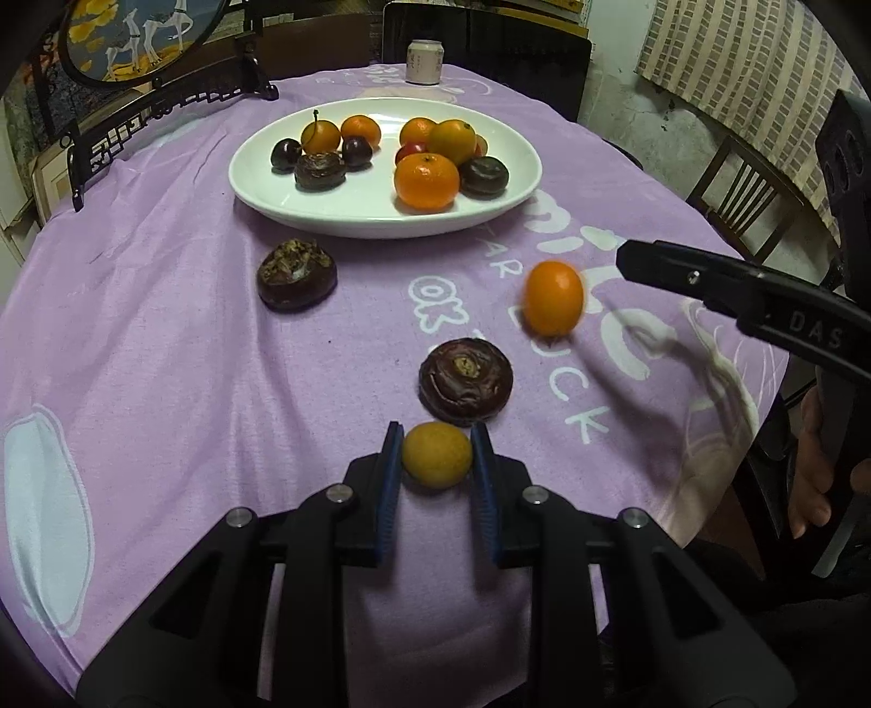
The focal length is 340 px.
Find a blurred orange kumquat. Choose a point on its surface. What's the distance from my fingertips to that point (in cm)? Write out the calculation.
Where the fingertips would meet: pixel (434, 433), depth ≈ 13.1 cm
Blurred orange kumquat: pixel (553, 298), depth ≈ 16.3 cm
Ahead = object depth - fingertip depth = 16.3 - 13.1 = 3.2 cm
Right of the fingertips ≈ 6.1 cm
Down from the fingertips ≈ -5.9 cm
Straight-line distance = √(ahead² + right² + down²) = √(3.2² + 6.1² + (-5.9)²) = 9.1 cm
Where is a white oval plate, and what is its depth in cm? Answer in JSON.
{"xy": [261, 180], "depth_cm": 21.6}
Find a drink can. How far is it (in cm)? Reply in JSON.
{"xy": [425, 61], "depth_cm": 42.9}
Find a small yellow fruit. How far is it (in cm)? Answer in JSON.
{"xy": [436, 455], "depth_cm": 10.9}
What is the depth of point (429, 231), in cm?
18.6
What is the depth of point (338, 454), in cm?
13.1
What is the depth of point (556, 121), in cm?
38.9
